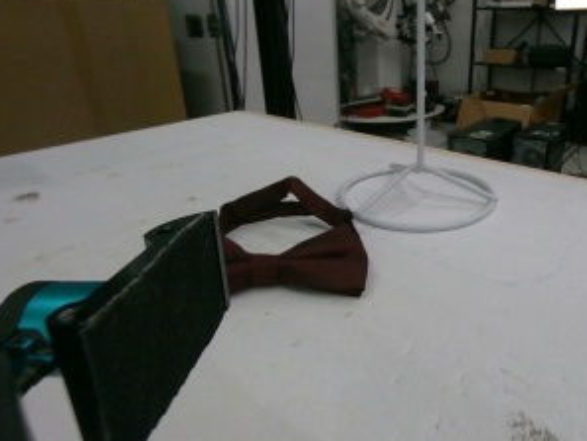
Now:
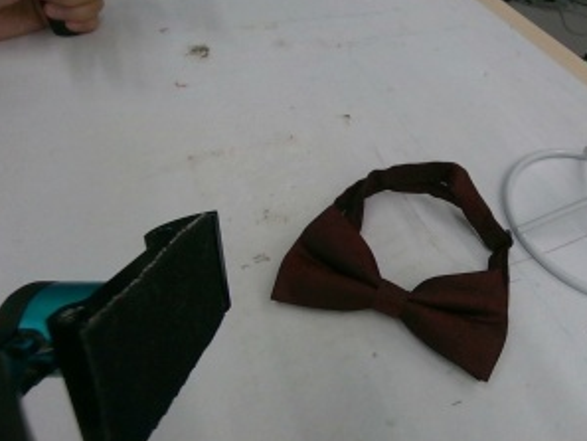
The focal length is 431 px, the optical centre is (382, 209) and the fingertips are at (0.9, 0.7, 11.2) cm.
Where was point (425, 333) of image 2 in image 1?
[302, 278]
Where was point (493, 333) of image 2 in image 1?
[356, 260]
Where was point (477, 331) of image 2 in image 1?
[342, 260]
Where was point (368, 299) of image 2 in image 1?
[246, 273]
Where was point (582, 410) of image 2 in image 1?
[445, 286]
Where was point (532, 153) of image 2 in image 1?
[352, 178]
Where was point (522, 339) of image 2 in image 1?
[384, 266]
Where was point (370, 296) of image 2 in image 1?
[247, 269]
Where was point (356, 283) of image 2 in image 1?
[231, 265]
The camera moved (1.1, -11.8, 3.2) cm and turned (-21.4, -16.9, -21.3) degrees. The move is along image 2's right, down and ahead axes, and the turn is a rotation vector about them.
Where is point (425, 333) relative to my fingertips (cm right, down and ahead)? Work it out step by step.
Same point in image 1: (302, 278)
Lens distortion: small
With the camera's turn undone = (302, 278) rotated by (21.4, 16.9, 21.3) degrees = (439, 107)
Parallax in y = 107 - 333 = -226 px
Pixels from centre = 107 - 209 = -102 px
Depth = (focal length * move down - pixels from centre * move ahead) / parallax = (431 * (-11.8) - (-102) * 3.2) / (-226) = (-5085.8 - (-326.4)) / (-226) = -4759.4 / (-226) = 21.1 cm
Right of the camera = (x - centre x) * depth / focal length = (425 - 382) * 21.1 / 431 = 2.1 cm
Down from the camera = (y - centre y) * depth / focal length = (333 - 209) * 21.1 / 431 = 6.1 cm
From the fingertips = (right, down, depth) - fingertips = (2.1, 6.1, 21.1) - (0.9, 0.7, 11.2) = (1.2, 5.4, 9.9) cm
Between the fingers? no
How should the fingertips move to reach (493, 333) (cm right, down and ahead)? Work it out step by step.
Same point in image 1: (356, 260)
Lens distortion: small
With the camera's turn undone = (356, 260) rotated by (21.4, 16.9, 21.3) degrees = (498, 109)
Parallax in y = 109 - 333 = -224 px
Pixels from centre = 109 - 209 = -100 px
Depth = (focal length * move down - pixels from centre * move ahead) / parallax = (431 * (-11.8) - (-100) * 3.2) / (-224) = (-5085.8 - (-320)) / (-224) = -4765.8 / (-224) = 21.3 cm
Right of the camera = (x - centre x) * depth / focal length = (493 - 382) * 21.3 / 431 = 5.5 cm
Down from the camera = (y - centre y) * depth / focal length = (333 - 209) * 21.3 / 431 = 6.1 cm
From the fingertips = (right, down, depth) - fingertips = (5.5, 6.1, 21.3) - (0.9, 0.7, 11.2) = (4.6, 5.4, 10.1) cm
Between the fingers? no
